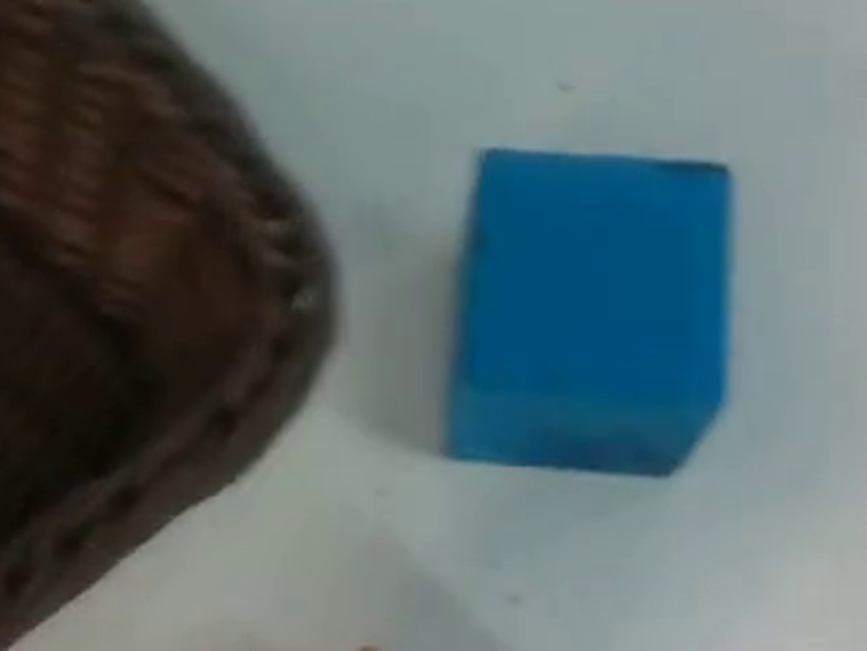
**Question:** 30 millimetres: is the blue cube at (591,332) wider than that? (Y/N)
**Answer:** Y.

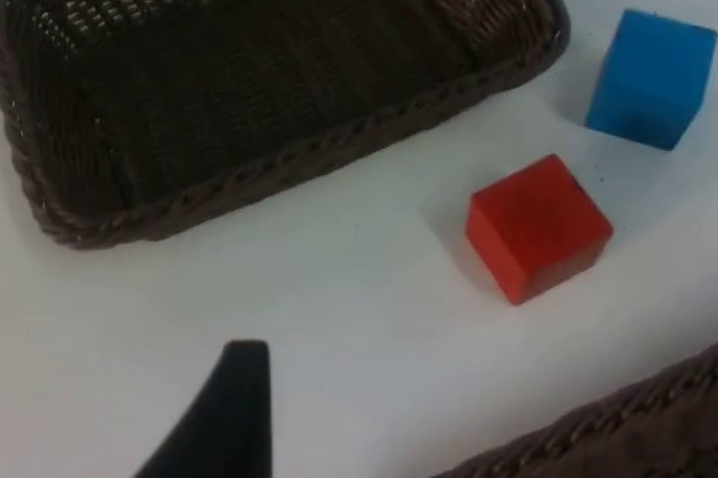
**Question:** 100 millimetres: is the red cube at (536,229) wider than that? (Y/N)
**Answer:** N.

